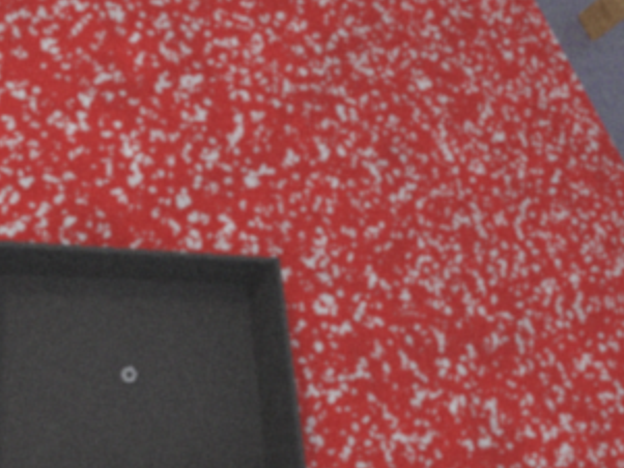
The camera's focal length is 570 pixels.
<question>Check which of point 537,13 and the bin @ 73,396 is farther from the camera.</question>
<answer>Point 537,13</answer>
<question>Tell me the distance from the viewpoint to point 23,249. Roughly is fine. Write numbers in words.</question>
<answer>Thirty-five centimetres</answer>
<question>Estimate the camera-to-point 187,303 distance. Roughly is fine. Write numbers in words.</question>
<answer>Forty-five centimetres</answer>
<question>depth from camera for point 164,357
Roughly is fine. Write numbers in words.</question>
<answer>Forty-two centimetres</answer>
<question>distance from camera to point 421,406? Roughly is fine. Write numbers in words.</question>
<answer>Fifty-three centimetres</answer>
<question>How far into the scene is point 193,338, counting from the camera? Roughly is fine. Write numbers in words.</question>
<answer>Forty-four centimetres</answer>
